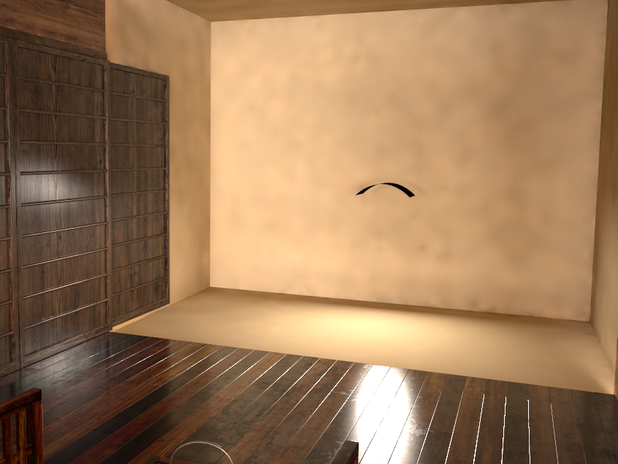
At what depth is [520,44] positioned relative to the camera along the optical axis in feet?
17.8

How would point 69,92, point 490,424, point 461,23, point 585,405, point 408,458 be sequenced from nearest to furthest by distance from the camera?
point 408,458
point 490,424
point 585,405
point 69,92
point 461,23

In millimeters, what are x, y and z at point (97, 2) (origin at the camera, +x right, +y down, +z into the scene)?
(-1483, -1609, 4452)

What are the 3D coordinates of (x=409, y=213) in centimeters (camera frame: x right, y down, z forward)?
(91, -17, 588)

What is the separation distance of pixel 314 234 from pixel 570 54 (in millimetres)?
2698

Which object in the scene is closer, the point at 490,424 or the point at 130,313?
the point at 490,424

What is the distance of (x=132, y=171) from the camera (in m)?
5.11

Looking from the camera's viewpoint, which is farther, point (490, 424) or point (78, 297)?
point (78, 297)

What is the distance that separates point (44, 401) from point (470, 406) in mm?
2292

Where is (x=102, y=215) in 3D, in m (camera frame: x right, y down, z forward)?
(-1.51, -0.12, 4.70)

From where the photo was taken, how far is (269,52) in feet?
20.1

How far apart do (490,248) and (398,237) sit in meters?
0.81

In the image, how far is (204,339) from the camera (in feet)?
15.9

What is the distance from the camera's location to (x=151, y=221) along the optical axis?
542 centimetres

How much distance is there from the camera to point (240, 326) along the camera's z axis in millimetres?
5189

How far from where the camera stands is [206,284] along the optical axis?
651 centimetres

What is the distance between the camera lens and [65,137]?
425 centimetres

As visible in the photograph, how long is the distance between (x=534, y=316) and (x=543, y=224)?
2.60 feet

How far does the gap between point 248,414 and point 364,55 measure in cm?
364

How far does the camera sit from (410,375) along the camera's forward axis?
4.02m

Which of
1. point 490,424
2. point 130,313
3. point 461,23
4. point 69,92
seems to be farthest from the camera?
point 461,23

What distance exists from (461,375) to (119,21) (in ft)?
11.6

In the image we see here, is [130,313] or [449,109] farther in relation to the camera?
[449,109]
